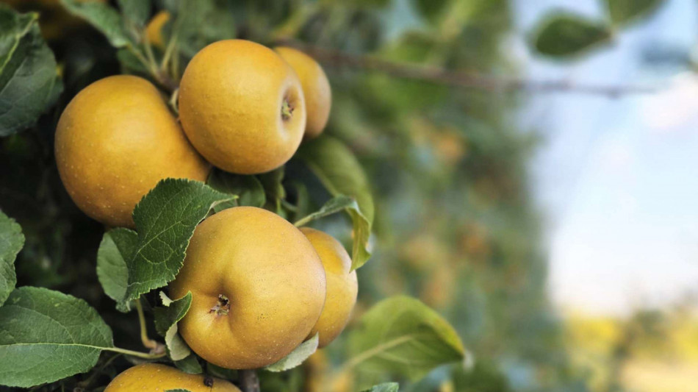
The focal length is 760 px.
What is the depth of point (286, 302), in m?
0.284
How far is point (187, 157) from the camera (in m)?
0.334
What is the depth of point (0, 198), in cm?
40.8
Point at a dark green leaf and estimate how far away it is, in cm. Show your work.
Position in the image: (155, 237)
Edge pixels: (106, 292), (202, 183)
Span in pixels = √((202 - 106)² + (292 - 183)²) = 145 px
Actual span ≈ 5.7 cm
Depth = focal length × actual span / span in pixels = 760 × 5.7 / 145 = 29.9 cm
